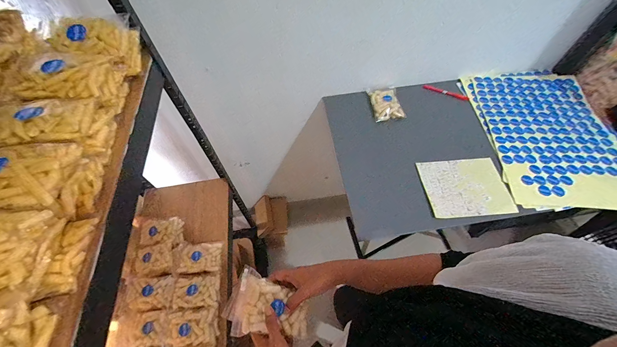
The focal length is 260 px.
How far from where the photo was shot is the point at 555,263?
21.2 cm

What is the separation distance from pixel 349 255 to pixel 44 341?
1330mm

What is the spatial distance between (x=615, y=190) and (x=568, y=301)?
0.755 metres

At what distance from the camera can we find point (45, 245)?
0.274 meters

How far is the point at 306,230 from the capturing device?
145.8cm

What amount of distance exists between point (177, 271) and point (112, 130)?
0.496m

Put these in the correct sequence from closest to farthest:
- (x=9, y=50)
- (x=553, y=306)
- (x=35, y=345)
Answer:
(x=553, y=306), (x=35, y=345), (x=9, y=50)

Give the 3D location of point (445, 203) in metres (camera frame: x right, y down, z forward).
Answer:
(0.344, 0.076, 0.658)

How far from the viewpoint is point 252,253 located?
1304mm

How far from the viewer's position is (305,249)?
145.4 centimetres

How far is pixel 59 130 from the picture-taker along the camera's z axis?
12.65 inches

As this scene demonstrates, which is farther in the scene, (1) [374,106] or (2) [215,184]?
(2) [215,184]

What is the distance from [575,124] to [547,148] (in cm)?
16.2

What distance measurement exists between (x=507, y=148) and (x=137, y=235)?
3.708 feet

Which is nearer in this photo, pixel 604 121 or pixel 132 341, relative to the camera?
pixel 132 341

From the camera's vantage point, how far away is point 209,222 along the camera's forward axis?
870 millimetres

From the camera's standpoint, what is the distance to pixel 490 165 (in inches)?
28.28

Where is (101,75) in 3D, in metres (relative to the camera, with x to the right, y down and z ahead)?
(-0.307, -0.145, 0.389)

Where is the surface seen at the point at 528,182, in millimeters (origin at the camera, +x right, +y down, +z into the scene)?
(575, 23, 683)

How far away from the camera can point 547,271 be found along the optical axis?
0.211 metres

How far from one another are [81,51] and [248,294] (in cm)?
48.6

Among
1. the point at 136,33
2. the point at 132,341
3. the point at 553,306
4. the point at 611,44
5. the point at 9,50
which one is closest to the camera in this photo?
the point at 553,306
